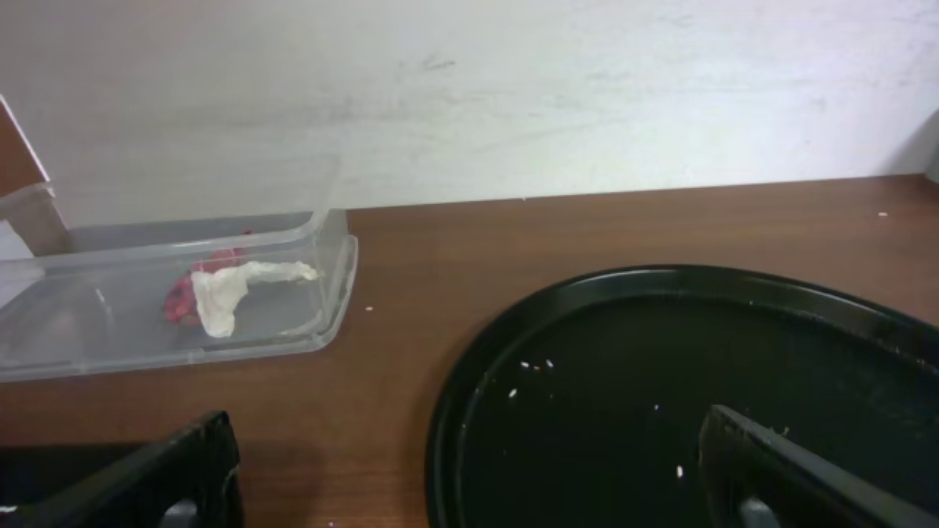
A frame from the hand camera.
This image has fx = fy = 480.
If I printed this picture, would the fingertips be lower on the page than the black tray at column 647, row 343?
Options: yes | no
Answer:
yes
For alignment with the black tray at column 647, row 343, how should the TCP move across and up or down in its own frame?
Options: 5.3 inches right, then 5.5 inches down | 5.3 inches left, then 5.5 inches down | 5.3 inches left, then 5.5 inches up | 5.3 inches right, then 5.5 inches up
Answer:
5.3 inches right, then 5.5 inches down
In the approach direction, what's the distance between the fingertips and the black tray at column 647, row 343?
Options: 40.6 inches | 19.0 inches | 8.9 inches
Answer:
8.9 inches
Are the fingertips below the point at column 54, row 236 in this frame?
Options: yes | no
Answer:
yes
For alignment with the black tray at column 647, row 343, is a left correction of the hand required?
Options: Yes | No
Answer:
No
